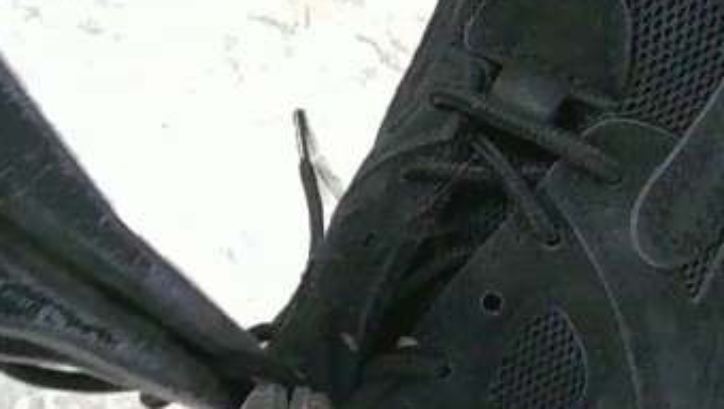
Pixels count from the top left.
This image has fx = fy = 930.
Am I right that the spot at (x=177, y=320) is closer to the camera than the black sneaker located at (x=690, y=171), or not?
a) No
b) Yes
b
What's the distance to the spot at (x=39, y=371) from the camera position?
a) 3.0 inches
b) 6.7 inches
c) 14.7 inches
b
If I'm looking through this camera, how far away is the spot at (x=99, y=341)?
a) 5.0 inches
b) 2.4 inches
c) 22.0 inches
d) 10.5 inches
a
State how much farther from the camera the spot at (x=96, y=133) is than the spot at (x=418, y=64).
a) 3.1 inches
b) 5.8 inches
b
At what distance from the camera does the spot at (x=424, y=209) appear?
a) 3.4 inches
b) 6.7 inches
b
